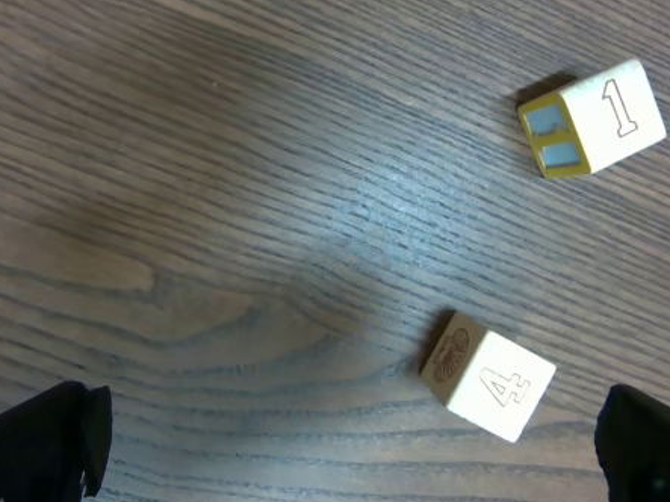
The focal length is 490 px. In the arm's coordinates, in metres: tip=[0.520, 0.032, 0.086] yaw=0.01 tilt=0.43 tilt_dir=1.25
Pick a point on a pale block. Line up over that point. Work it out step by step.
Pale block: at (486, 375)
Going straight down, the gripper lands at: (295, 318)
Offset right in the picture ≈ 0.062 m
Offset up in the picture ≈ -0.015 m
Picture right, in the arm's axes = (cos(yaw), sin(yaw)) = (cos(0.01), sin(0.01)) = (1.000, 0.010)
Picture up, in the arm's axes = (-sin(yaw), cos(yaw)) = (-0.010, 1.000)
Move = offset right × picture right + offset up × picture up = 0.062 × (1.000, 0.010) + (-0.015) × (-0.010, 1.000) = (0.062, -0.014) m
Goal = tip + move = (0.520, 0.032) + (0.062, -0.014) = (0.582, 0.018) m
Distance to move = √(0.062² + (-0.014)²) = 0.064 m
Lined up already (within 0.02 m)? 0.064 ≥ 0.02, so no
